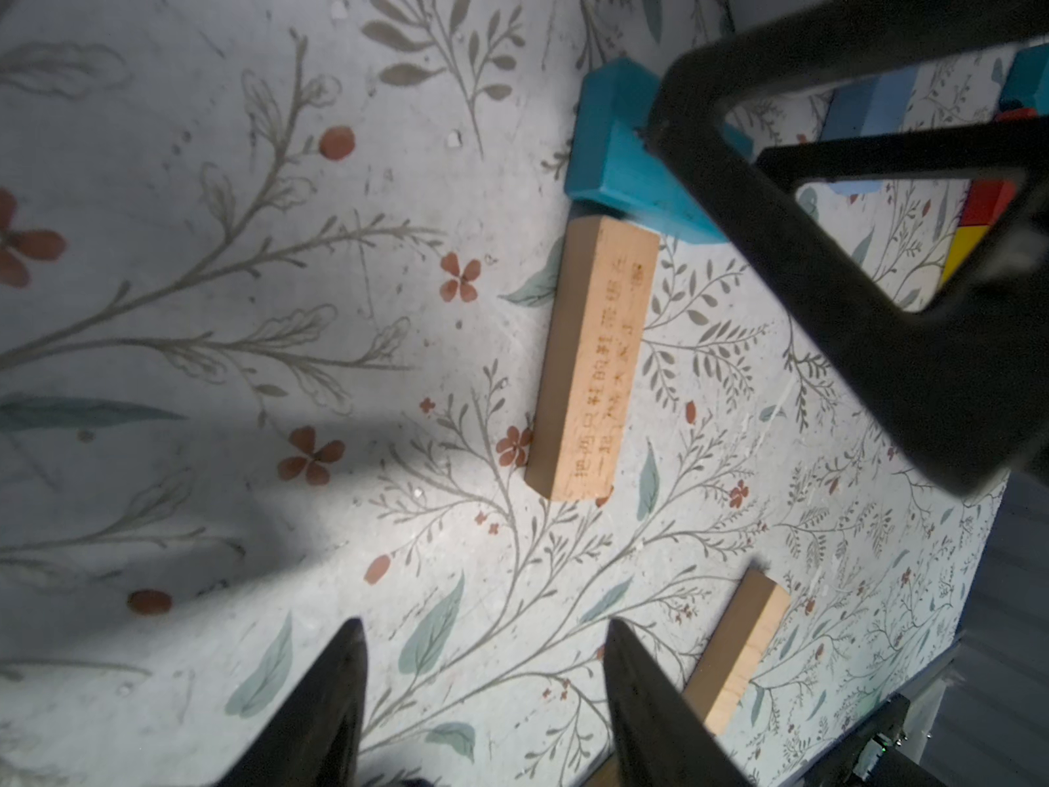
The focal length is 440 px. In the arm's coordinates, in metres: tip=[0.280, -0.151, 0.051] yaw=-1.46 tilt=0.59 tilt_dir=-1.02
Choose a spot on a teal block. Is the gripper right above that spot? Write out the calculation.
Teal block: at (617, 176)
Spot straight below the gripper: (420, 560)
Offset right in the picture ≈ 0.048 m
Offset up in the picture ≈ 0.095 m
Picture right, in the arm's axes = (cos(yaw), sin(yaw)) = (cos(-1.46), sin(-1.46)) = (0.111, -0.994)
Picture up, in the arm's axes = (-sin(yaw), cos(yaw)) = (0.994, 0.111)
Move = offset right × picture right + offset up × picture up = 0.048 × (0.111, -0.994) + 0.095 × (0.994, 0.111) = (0.100, -0.037) m
Goal = tip + move = (0.280, -0.151) + (0.100, -0.037) = (0.380, -0.188) m
Length of the move = √(0.100² + (-0.037)²) = 0.107 m
Lined up (within 0.02 m)? 0.107 ≥ 0.02, so no
